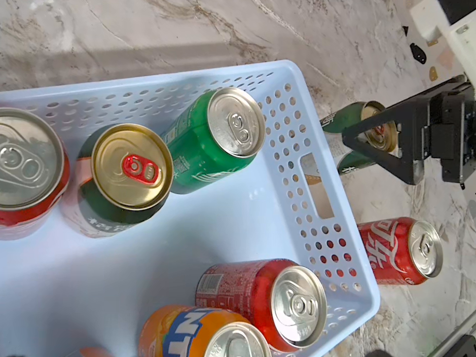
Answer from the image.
Judging by the image, how wide do you think the red can at <402, 243> is in centimetres? Tell me briefly.
Just about 7.7 centimeters.

Find the distance between the bright green can at <216, 135> and the orange can at <203, 351>. [centimetres] Tell me briefly.
About 13.6 centimeters.

Depth estimate for the orange can at <203, 351>, please. [centimetres] Answer in a sentence.
It's roughly 21.3 centimeters from the lens.

